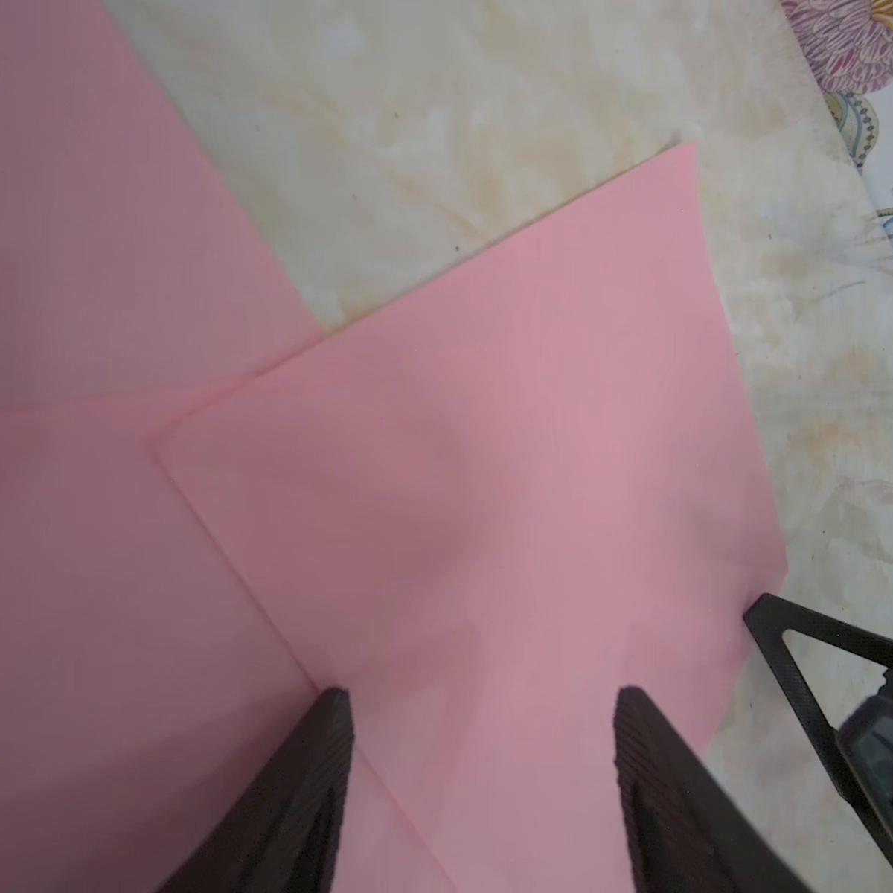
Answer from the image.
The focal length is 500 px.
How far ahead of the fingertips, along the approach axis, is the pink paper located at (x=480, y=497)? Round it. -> 4 cm ahead.
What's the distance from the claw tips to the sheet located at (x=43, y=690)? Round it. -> It's 7 cm.
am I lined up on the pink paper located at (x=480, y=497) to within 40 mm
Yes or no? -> Yes
